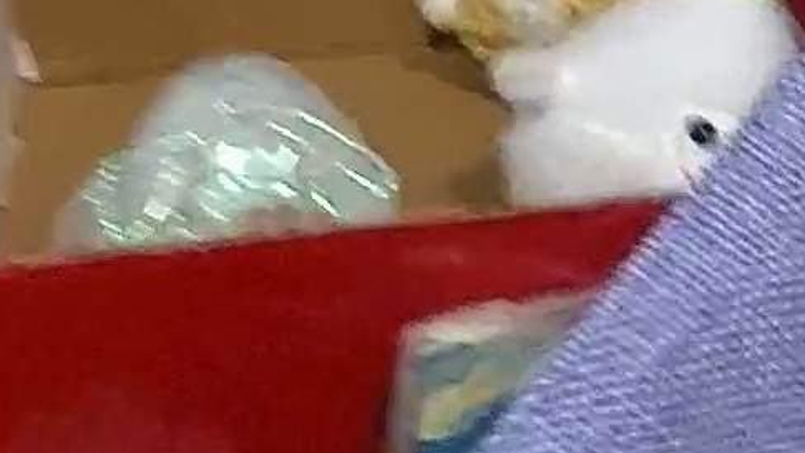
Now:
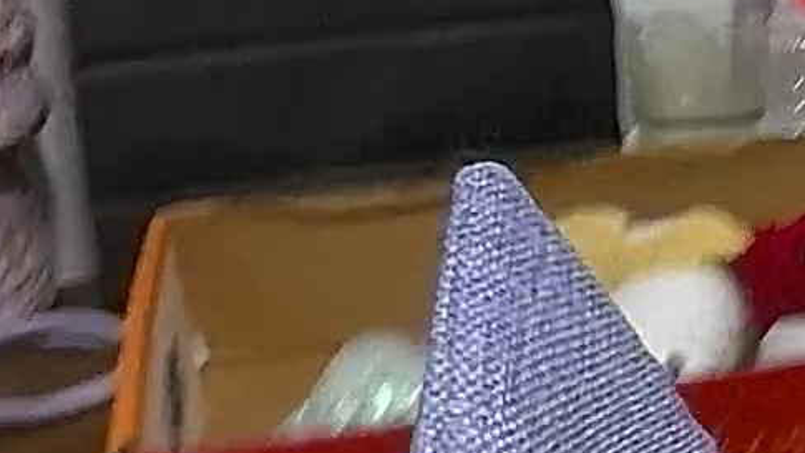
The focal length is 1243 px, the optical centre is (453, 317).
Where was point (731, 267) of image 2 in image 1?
out of view
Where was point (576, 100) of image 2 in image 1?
out of view
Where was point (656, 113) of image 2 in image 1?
out of view
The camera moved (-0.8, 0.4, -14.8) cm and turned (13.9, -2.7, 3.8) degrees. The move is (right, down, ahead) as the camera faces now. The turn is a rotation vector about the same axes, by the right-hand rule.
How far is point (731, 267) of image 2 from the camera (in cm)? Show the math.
In image 1: out of view, so can't triangulate
Depth by eye ≈ 44.5 cm
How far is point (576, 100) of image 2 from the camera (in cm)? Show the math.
In image 1: out of view, so can't triangulate
Depth by eye ≈ 58.3 cm
